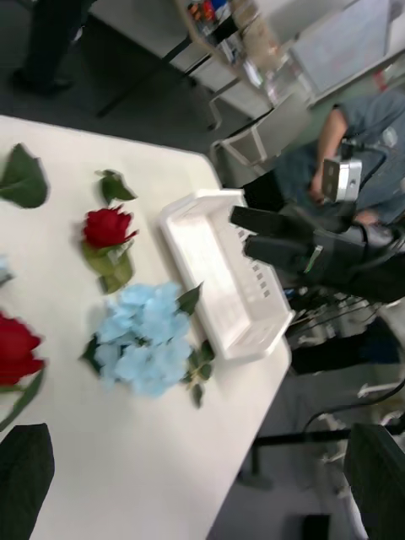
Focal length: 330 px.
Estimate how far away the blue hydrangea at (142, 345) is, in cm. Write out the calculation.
Actual size ≈ 15.8 cm
Opposite edges: (139, 284), (145, 394)
Size in pixels = √((145 - 139)² + (394 - 284)²) = 110 px
Depth = focal length · actual size / size in pixels = 330 · 15.8 / 110 = 47.4 cm
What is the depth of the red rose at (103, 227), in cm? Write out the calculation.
Actual size ≈ 7.5 cm
Opposite edges: (83, 232), (129, 223)
Size in pixels = √((129 - 83)² + (232 - 223)²) = 47 px
Depth = focal length · actual size / size in pixels = 330 · 7.5 / 47 = 52.7 cm
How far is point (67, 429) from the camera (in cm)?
40.4
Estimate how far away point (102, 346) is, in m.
0.480
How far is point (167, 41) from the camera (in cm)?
263.8
